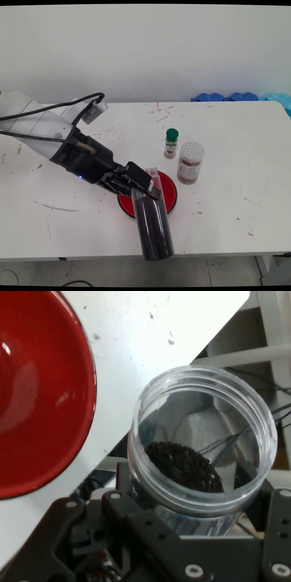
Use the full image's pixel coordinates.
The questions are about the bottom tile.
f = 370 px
Depth reading at the red bowl seen at x=7, y=394 in m? Answer in a sentence. Looking through the camera, the red bowl seen at x=7, y=394 is about 0.281 meters away.
The spot at x=209, y=307 closer than 0.2 meters to the lens? Reply YES or NO. NO
what's the real distance the red bowl seen at x=7, y=394 to the spot at x=212, y=375
Measure in m. Answer in a sentence. The red bowl seen at x=7, y=394 and the spot at x=212, y=375 sit about 0.167 meters from each other.
Say how much deeper the spot at x=185, y=351 sits than the spot at x=12, y=340. Measure in m. Answer in a sentence. The spot at x=185, y=351 is farther from the camera than the spot at x=12, y=340 by 0.217 meters.
How far does the camera sit from the spot at x=212, y=375 in m? Answer in a sentence. From where the picture was taken, the spot at x=212, y=375 is about 0.192 meters away.
